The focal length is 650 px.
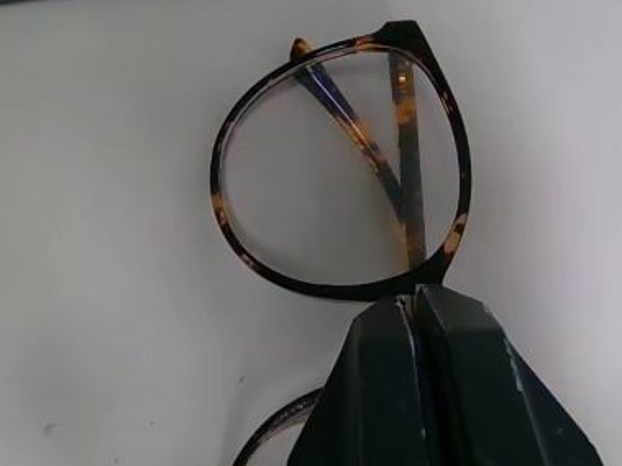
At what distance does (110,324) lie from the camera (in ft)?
0.359

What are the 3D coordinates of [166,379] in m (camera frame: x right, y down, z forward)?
(-0.024, 0.025, 0.109)

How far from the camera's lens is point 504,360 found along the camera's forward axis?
0.069 meters

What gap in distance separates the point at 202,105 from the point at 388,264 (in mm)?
47

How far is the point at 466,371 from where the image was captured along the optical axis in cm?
6.7

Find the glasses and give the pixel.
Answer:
[338,169]

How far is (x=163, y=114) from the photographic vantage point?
0.405ft

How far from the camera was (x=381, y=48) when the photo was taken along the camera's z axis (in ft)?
0.456

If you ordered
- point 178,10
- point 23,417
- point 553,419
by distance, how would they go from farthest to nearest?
point 178,10 > point 23,417 > point 553,419

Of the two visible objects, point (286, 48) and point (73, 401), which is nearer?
point (73, 401)

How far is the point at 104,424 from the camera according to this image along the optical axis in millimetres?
104

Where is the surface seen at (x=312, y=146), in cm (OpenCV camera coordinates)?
(0.0, -1.7, 13.0)

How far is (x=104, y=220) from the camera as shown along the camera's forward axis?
11.4cm

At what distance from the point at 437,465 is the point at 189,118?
0.083 m

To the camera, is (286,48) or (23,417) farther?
(286,48)

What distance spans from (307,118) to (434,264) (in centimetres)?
3.8

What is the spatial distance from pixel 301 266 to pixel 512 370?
0.194 feet

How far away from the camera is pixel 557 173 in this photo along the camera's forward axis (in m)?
0.142
